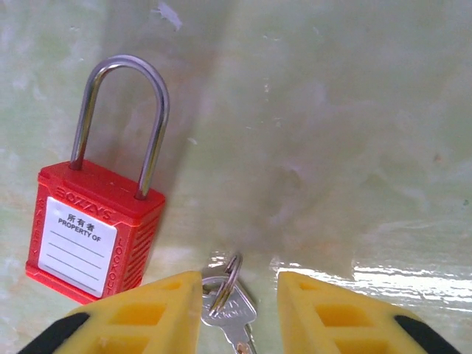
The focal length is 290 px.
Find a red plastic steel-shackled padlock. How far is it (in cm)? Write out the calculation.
Pixel: (96, 221)
Edges: (69, 296), (140, 59)
Size in the image = sqrt((140 - 69)^2 + (296 - 59)^2) = 247 px
Actual size: about 8.7 cm
Depth = focal length * actual size / size in the image = 290 * 8.7 / 247 = 10.2 cm
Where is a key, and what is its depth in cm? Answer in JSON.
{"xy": [233, 318], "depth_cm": 11.5}
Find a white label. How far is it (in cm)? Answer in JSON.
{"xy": [77, 243], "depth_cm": 9.8}
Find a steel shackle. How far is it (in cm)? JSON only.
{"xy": [115, 62], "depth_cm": 9.3}
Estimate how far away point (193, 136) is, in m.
0.101
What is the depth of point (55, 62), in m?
0.106
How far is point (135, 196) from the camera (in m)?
0.100
